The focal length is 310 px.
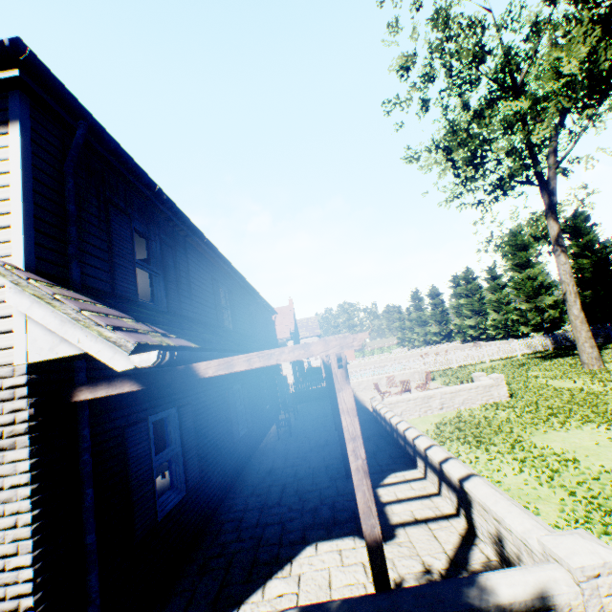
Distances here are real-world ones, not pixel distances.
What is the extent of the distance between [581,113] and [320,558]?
26.4 m

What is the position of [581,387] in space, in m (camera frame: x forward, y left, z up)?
(11.95, -10.78, -3.19)

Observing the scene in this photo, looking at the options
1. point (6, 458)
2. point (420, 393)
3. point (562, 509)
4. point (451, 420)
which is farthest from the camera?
point (420, 393)

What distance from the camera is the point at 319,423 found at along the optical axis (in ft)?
46.6

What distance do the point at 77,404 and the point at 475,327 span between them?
4998 centimetres

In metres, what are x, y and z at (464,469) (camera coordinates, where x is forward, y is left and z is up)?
(4.94, -2.56, -2.63)

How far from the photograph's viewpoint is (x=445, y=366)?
83.4ft

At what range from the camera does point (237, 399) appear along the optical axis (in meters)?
10.9

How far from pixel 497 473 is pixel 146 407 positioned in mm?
7467

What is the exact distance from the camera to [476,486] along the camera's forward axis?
14.4ft

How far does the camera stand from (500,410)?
1104 cm

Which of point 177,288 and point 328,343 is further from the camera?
point 177,288

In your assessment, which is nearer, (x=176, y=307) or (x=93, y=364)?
(x=93, y=364)

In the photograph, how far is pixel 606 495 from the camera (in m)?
5.50

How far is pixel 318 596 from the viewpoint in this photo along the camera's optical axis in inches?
157

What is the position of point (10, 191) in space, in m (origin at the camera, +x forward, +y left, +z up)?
(3.44, 3.33, 1.28)

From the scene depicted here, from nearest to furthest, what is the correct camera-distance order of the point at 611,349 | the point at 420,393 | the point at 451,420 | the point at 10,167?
the point at 10,167, the point at 451,420, the point at 420,393, the point at 611,349

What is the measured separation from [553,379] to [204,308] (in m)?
16.3

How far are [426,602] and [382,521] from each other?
305 cm

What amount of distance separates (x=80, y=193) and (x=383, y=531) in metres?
7.07

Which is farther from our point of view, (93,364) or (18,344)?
(93,364)

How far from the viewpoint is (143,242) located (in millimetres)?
7984

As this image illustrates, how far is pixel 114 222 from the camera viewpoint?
16.5ft
